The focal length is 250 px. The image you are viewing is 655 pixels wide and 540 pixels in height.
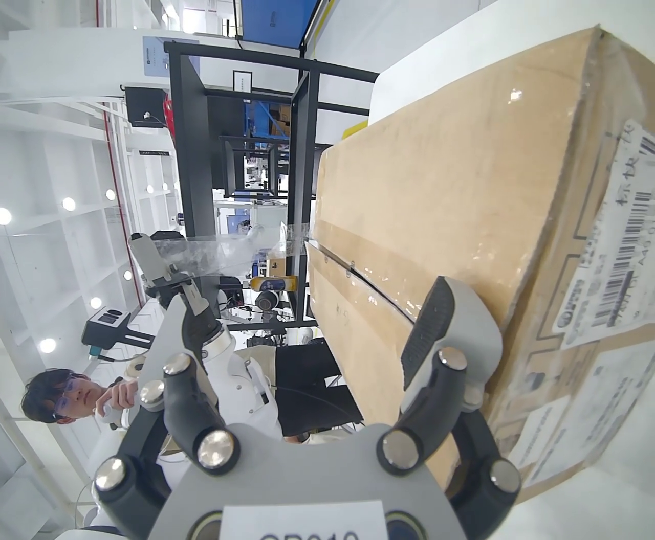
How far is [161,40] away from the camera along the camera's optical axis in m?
2.915

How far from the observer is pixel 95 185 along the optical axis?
4.271 meters

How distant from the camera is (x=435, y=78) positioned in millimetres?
341

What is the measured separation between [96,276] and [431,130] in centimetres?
568.6

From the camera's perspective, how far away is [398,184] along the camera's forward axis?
0.495 ft

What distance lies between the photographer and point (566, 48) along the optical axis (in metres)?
0.062

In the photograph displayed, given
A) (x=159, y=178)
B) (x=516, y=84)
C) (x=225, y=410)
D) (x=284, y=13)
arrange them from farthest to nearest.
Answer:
(x=159, y=178) > (x=284, y=13) > (x=225, y=410) > (x=516, y=84)

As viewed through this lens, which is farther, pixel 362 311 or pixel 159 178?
pixel 159 178

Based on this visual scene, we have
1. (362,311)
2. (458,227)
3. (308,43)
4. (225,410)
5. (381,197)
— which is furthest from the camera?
(308,43)

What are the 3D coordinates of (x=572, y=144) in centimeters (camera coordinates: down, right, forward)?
(-3.6, 7.2, 6.6)

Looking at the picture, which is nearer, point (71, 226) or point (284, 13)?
point (284, 13)

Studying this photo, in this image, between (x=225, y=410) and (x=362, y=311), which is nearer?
(x=362, y=311)

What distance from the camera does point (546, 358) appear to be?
0.313ft

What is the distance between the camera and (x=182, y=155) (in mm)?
633

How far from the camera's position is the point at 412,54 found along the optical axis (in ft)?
1.272

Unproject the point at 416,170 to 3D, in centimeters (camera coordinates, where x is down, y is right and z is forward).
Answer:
(-5.4, 5.1, 13.4)

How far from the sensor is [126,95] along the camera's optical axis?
3127 millimetres

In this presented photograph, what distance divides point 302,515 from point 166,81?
4539mm

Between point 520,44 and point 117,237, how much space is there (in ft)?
20.261

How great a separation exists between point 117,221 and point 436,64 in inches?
239.46

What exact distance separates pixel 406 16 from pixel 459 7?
1.700ft

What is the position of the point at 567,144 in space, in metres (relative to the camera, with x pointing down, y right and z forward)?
(-0.036, 0.071, 0.066)

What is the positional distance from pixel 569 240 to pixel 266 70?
15.682 ft
